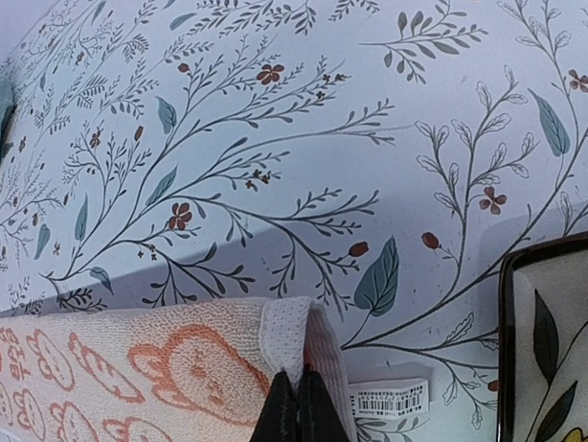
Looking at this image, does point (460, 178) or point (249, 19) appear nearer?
point (460, 178)

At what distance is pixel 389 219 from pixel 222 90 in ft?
0.375

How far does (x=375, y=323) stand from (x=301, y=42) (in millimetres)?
147

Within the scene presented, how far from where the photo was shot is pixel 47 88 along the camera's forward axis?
24.7 centimetres

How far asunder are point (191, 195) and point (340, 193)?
0.079m

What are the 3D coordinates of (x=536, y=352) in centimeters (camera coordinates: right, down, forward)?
(9.2, 5.0, 9.3)

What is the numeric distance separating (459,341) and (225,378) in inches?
3.74

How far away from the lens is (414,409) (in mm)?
117

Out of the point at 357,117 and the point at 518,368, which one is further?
the point at 357,117

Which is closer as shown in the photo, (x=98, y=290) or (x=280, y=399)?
(x=280, y=399)

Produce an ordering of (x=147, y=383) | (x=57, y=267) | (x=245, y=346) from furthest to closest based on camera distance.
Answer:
1. (x=57, y=267)
2. (x=147, y=383)
3. (x=245, y=346)

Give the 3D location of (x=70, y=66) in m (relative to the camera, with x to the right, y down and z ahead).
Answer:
(-0.214, -0.147, 0.237)

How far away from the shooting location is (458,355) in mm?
117

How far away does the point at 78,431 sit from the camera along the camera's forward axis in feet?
0.507

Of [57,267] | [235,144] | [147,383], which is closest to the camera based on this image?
[147,383]

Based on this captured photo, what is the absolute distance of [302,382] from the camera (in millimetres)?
85

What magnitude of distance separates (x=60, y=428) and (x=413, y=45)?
0.329m

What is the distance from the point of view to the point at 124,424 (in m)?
0.140

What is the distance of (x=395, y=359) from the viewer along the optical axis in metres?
0.125

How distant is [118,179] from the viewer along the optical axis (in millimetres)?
187

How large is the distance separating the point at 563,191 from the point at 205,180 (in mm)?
175

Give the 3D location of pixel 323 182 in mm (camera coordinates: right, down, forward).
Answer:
(13, -17, 145)

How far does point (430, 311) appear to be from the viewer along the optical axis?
4.86 inches
